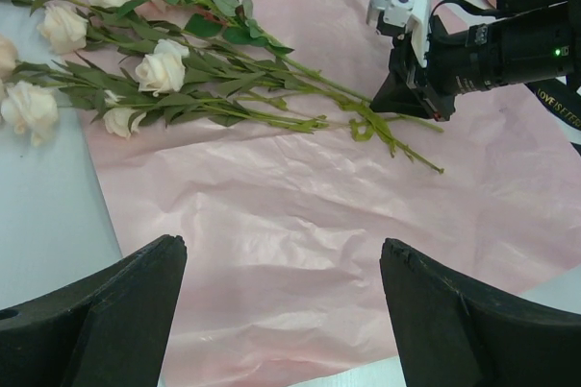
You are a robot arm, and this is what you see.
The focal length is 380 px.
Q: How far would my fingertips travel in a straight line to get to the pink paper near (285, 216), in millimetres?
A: Looks like 223 mm.
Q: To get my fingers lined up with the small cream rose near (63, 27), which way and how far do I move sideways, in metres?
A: It's 0.202 m to the left.
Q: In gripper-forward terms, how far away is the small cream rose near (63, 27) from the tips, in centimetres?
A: The small cream rose near (63, 27): 26.1 cm.
